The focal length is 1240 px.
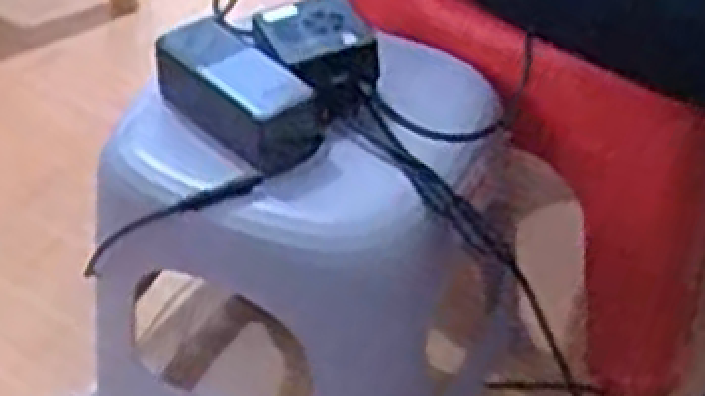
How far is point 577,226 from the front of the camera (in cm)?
107.3

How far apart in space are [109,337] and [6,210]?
373mm

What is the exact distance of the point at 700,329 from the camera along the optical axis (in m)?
1.164

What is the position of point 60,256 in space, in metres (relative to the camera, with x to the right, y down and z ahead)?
(-0.297, 0.059, 1.254)

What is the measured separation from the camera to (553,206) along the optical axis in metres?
1.075

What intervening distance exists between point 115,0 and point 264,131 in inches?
28.96

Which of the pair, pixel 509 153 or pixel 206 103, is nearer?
pixel 206 103

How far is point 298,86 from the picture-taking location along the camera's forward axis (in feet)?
2.897

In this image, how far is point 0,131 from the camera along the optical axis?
137.7 cm

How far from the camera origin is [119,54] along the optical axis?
1509mm

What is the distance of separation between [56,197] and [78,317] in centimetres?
14.5

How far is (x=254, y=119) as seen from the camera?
0.868 meters

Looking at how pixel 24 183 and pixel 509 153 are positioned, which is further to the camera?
pixel 24 183

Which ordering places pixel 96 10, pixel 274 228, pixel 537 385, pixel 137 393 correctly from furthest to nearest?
pixel 96 10, pixel 537 385, pixel 137 393, pixel 274 228

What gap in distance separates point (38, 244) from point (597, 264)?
0.559m

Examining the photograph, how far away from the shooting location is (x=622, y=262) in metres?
1.143

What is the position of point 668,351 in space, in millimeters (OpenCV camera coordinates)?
(301, 147, 1192)

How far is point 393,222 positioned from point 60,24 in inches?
31.86

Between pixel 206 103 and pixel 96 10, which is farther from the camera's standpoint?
pixel 96 10

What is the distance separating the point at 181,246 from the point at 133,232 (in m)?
0.042

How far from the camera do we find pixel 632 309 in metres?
1.181

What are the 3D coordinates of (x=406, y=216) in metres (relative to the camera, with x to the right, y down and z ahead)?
(0.038, 0.013, 0.868)

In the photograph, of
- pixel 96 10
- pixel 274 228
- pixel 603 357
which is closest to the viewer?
pixel 274 228
